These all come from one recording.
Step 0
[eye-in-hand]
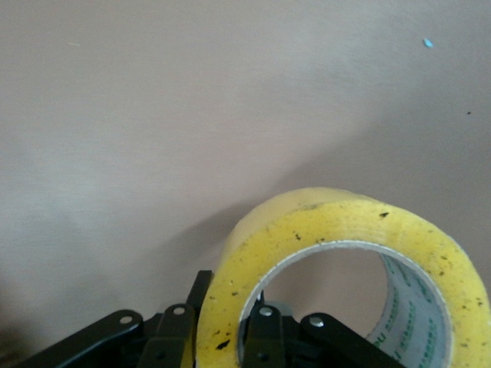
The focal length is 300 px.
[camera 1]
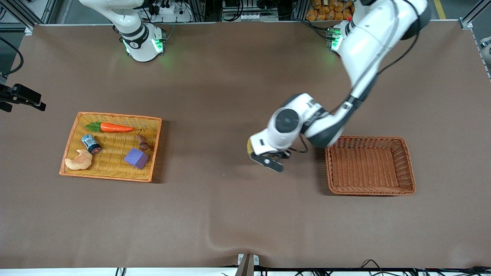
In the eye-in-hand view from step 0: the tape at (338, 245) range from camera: 104 mm
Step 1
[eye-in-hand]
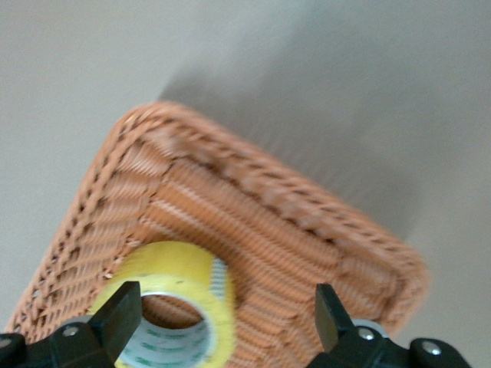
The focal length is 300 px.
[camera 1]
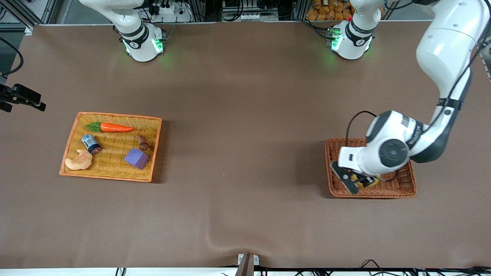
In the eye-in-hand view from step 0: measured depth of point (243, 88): 221 mm
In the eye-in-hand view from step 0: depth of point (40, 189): 223 mm
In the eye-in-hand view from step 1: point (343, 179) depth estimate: 259 mm
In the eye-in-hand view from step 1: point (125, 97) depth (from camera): 237 mm
